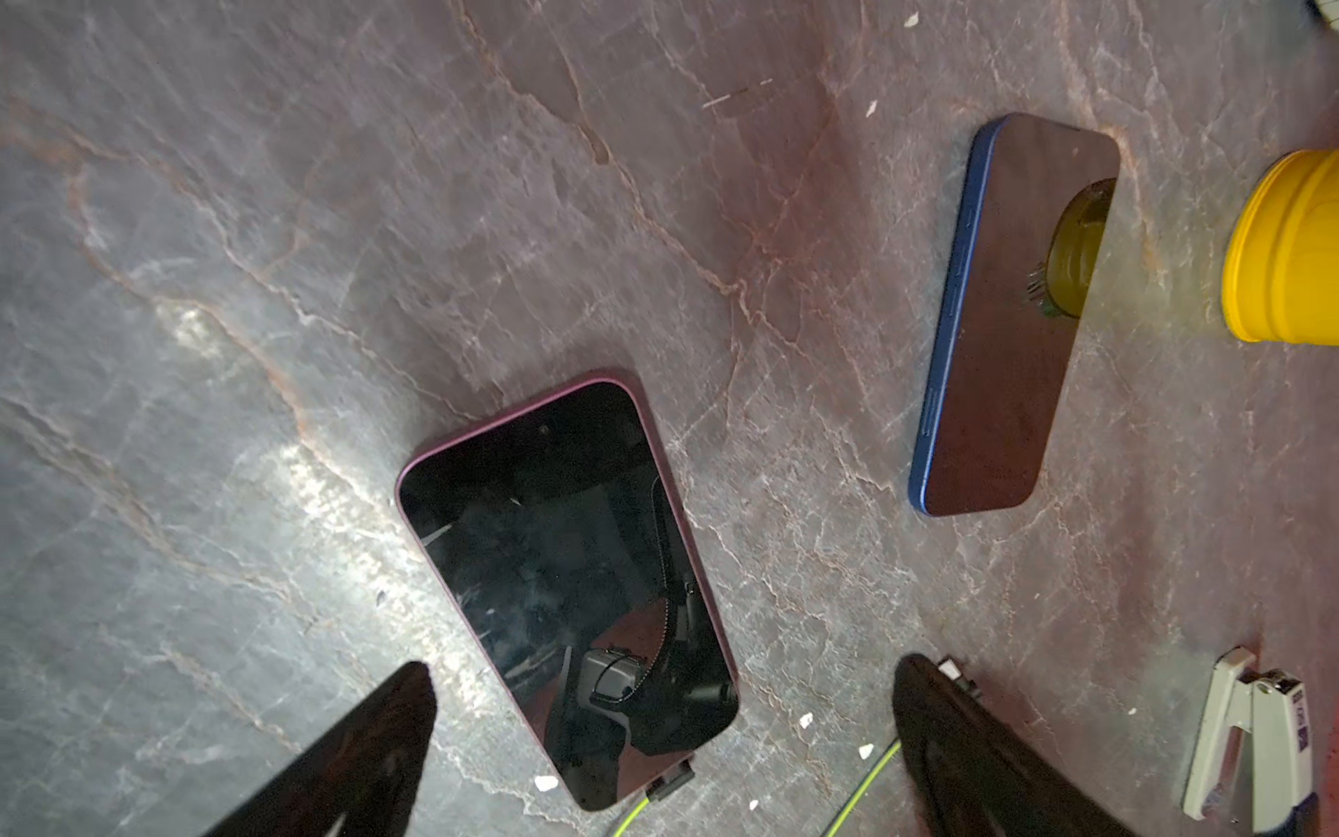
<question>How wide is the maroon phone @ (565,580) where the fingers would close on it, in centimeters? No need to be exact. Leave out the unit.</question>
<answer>7</answer>
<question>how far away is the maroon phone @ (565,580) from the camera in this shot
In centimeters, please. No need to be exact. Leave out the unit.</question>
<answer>15</answer>
